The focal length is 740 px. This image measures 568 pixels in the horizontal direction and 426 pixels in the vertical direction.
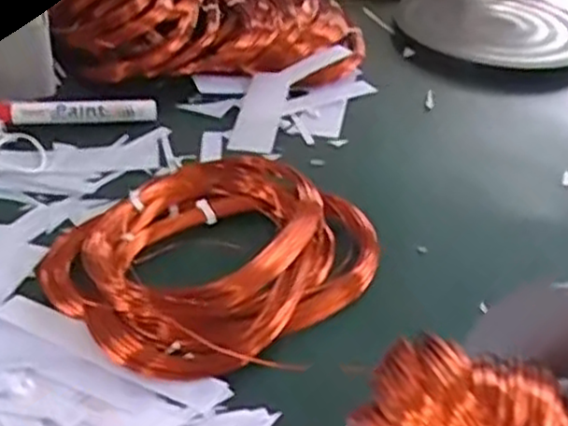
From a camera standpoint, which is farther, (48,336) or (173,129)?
(173,129)

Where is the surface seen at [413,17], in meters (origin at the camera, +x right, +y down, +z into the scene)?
(0.136, -0.206, 0.780)

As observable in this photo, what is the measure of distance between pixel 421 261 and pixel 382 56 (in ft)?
1.003

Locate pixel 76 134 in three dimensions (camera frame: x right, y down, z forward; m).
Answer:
(-0.152, -0.058, 0.545)

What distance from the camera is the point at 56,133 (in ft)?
1.776

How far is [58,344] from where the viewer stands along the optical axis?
369 millimetres

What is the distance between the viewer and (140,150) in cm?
52.9

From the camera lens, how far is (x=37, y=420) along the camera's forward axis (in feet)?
1.087

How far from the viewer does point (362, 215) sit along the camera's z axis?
46.7cm

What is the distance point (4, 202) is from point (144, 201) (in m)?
0.092

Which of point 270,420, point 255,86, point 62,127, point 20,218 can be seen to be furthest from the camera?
point 255,86

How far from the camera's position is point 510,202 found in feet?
1.623

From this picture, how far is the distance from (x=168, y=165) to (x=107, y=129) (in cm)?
6.9

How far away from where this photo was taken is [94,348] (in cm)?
36.8

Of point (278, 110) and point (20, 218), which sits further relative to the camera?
point (278, 110)

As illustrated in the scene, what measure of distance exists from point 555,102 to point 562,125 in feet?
0.182

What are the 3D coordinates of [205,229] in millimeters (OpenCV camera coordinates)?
(-48, 10, 456)

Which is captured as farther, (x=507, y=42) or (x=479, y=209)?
(x=507, y=42)

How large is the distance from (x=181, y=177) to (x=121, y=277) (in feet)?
0.320

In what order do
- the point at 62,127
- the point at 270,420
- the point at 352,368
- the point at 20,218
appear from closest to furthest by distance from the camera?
the point at 270,420 → the point at 352,368 → the point at 20,218 → the point at 62,127

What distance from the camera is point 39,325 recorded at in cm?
38.0

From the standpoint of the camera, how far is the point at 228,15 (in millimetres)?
662

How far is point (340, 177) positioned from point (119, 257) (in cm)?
18.6
